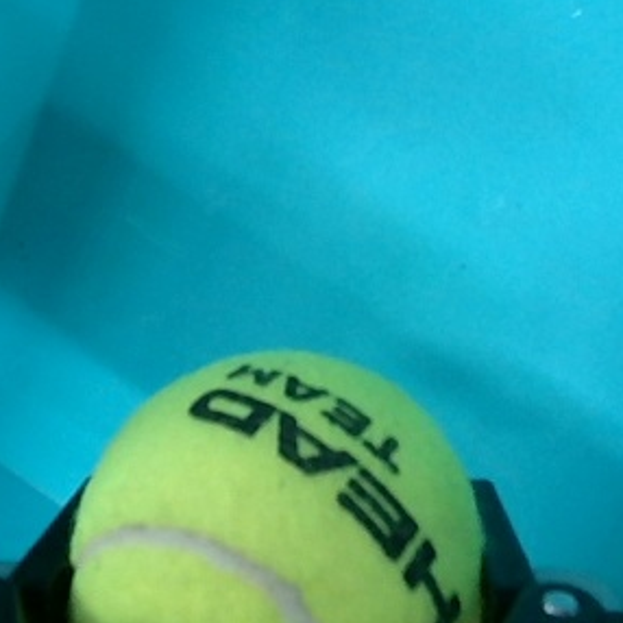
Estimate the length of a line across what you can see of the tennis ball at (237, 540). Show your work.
Real size ≈ 5.9 cm
Edges: (72, 540), (482, 540)
Apparent size = 482 - 72 = 410 px
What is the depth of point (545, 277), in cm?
19.6
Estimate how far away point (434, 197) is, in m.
0.197
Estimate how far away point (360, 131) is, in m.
0.198
